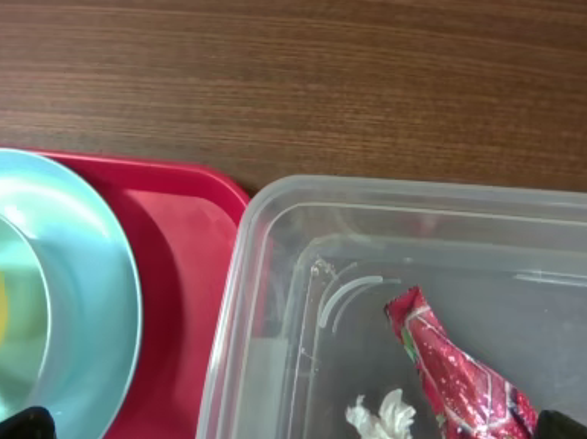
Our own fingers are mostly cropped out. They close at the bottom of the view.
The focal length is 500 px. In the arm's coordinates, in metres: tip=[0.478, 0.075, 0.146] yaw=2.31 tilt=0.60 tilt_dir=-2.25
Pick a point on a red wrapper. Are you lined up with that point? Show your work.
Red wrapper: at (482, 407)
Going straight down, the gripper lands at: (325, 373)
Error right in the picture ≈ 0.069 m
Error up in the picture ≈ -0.012 m
Picture right, in the arm's axes = (cos(yaw), sin(yaw)) = (cos(2.31), sin(2.31)) = (-0.674, 0.739)
Picture up, in the arm's axes = (-sin(yaw), cos(yaw)) = (-0.739, -0.674)
Move = error right × picture right + error up × picture up = 0.069 × (-0.674, 0.739) + (-0.012) × (-0.739, -0.674) = (-0.038, 0.059) m
Goal = tip + move = (0.478, 0.075) + (-0.038, 0.059) = (0.440, 0.134) m
Distance to move = √((-0.038)² + 0.059²) = 0.070 m
Lined up (within 0.02 m)? 0.070 ≥ 0.02, so no
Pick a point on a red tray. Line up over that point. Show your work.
Red tray: at (177, 201)
Going straight down, the gripper lands at: (325, 373)
Error right in the picture ≈ -0.079 m
Error up in the picture ≈ 0.088 m
Picture right, in the arm's axes = (cos(yaw), sin(yaw)) = (cos(2.31), sin(2.31)) = (-0.674, 0.739)
Picture up, in the arm's axes = (-sin(yaw), cos(yaw)) = (-0.739, -0.674)
Move = error right × picture right + error up × picture up = -0.079 × (-0.674, 0.739) + 0.088 × (-0.739, -0.674) = (-0.012, -0.118) m
Goal = tip + move = (0.478, 0.075) + (-0.012, -0.118) = (0.466, -0.043) m
Distance to move = √((-0.012)² + (-0.118)²) = 0.119 m
Lined up to begin with (within 0.02 m)? 0.119 ≥ 0.02, so no
